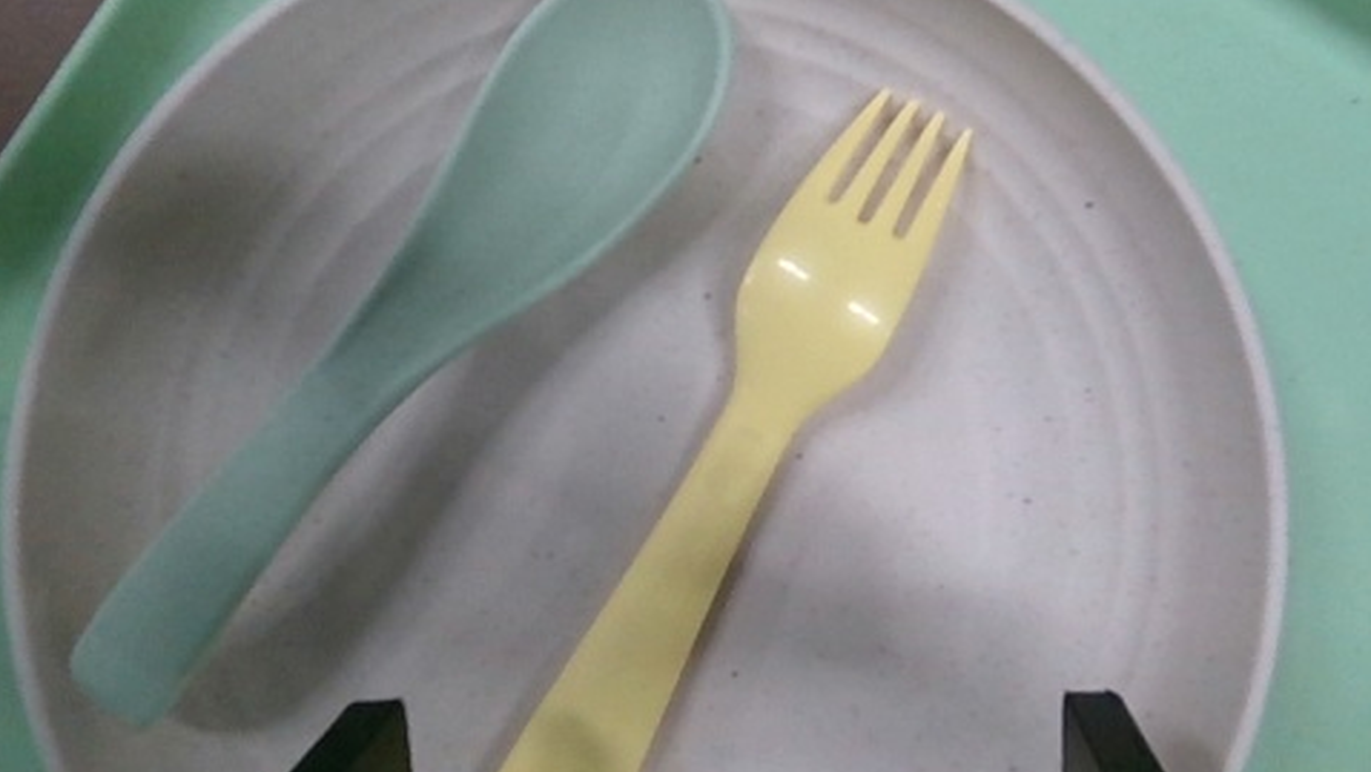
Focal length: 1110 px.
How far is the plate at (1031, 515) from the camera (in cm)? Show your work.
Physical span ≈ 19.9 cm
Edges: (12, 441), (1277, 441)
Span in pixels = 1277 − 12 = 1265 px
Distance from the camera = focal length × physical span ÷ span in pixels = 1110 × 19.9 ÷ 1265 = 17.5 cm
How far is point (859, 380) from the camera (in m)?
0.193
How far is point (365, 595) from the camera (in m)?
0.193
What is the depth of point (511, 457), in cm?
19.4
